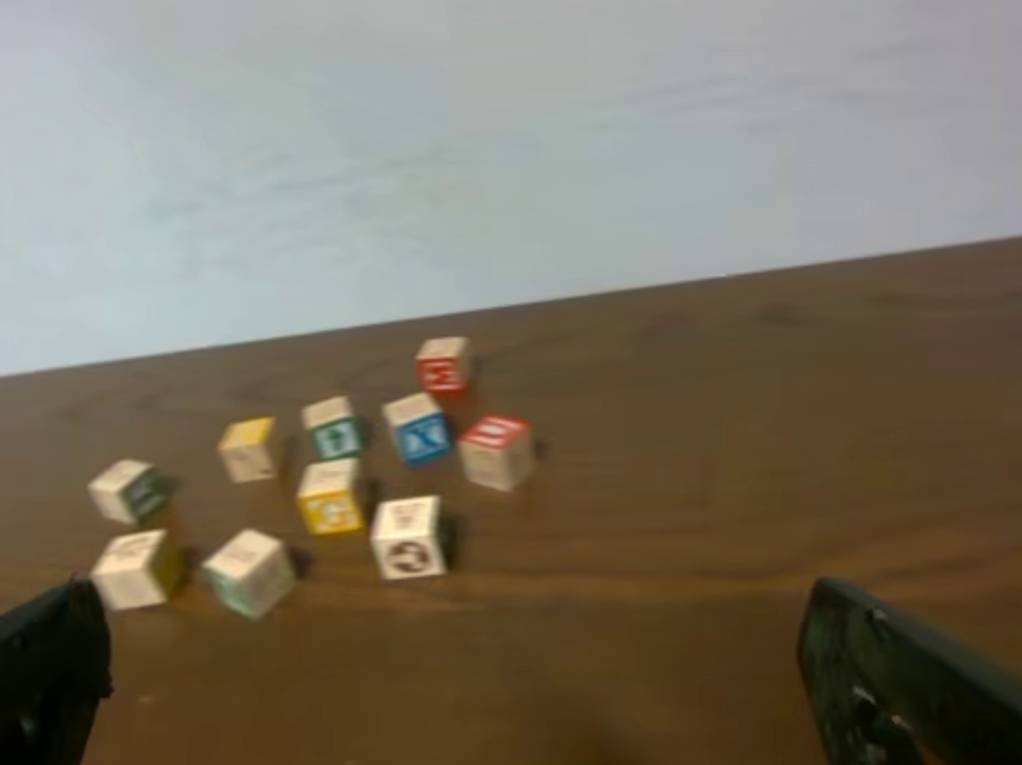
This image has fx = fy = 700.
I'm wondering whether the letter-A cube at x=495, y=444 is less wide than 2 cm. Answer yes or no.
No.

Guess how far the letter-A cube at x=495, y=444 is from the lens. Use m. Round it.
0.39 m from the camera.

